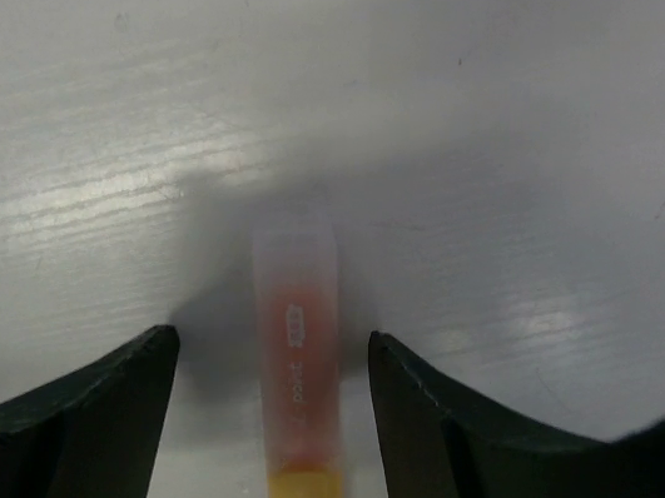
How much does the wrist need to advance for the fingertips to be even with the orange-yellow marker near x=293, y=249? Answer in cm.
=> 1.9 centimetres.
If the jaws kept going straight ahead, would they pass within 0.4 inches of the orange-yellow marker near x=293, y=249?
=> nope
